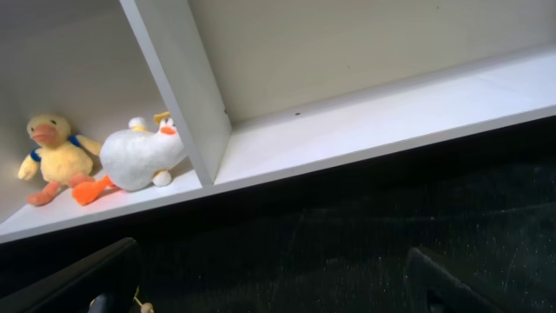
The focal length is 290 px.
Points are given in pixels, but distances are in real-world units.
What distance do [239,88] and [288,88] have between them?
3.23 inches

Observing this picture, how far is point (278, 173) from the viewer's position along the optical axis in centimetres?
31.3

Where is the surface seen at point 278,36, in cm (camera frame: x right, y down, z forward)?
(0.3, -18.9, 43.6)

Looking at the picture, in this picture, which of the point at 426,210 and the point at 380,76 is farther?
the point at 380,76

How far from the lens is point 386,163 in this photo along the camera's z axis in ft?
1.401

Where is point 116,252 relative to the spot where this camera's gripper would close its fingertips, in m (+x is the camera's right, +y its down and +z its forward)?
(-0.047, -0.003, -0.016)

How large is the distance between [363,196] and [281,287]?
0.533 ft

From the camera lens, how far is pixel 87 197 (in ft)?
1.184

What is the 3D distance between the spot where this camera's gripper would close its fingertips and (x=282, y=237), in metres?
0.256

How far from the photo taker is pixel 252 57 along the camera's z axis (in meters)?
0.447

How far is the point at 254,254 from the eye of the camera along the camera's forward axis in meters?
0.337

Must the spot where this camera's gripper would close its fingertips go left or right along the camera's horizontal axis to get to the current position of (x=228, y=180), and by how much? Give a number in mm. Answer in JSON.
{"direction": "left", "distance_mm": 55}

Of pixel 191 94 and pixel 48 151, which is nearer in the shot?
pixel 191 94

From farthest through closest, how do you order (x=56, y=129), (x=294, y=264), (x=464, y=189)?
(x=56, y=129)
(x=464, y=189)
(x=294, y=264)

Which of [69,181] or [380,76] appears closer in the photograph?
[69,181]

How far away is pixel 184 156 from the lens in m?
0.347

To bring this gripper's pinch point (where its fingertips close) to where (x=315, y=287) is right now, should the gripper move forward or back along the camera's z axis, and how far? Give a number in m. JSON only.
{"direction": "forward", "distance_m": 0.177}

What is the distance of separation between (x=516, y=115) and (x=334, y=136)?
7.26 inches

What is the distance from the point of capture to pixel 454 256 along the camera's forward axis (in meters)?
0.267

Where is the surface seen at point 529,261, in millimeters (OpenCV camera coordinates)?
(219, 88, 245)

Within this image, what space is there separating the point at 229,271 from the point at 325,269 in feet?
0.358

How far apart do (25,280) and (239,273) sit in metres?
0.339

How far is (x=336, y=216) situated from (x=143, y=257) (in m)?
0.264

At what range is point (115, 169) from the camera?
335mm

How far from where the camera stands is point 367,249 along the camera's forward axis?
0.987 feet

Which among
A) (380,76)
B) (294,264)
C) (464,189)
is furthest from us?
(380,76)

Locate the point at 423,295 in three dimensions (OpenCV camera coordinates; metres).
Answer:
(0.046, 0.042, 0.088)
